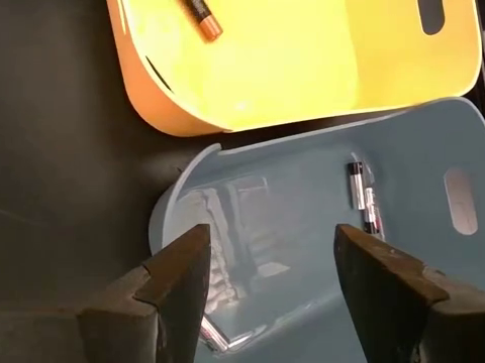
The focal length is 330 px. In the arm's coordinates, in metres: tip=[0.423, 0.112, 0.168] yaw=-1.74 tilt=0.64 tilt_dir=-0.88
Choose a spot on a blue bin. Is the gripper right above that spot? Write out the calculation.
Blue bin: pixel (317, 202)
Where the gripper would land: (164, 225)
Error right in the image: about 0.149 m
Error up in the image: about 0.021 m
Image right, in the arm's axes = (cos(yaw), sin(yaw)) = (cos(-1.74), sin(-1.74)) = (-0.168, -0.986)
Image up, in the arm's axes = (-sin(yaw), cos(yaw)) = (0.986, -0.168)
Move = error right * image right + error up * image up = 0.149 * (-0.168, -0.986) + 0.021 * (0.986, -0.168) = (-0.004, -0.150) m
New position = tip + move = (0.423, 0.112) + (-0.004, -0.150) = (0.419, -0.038) m
Length of the move = sqrt((-0.004)^2 + (-0.150)^2) = 0.150 m
Lined up (within 0.02 m)? 0.150 >= 0.02, so no
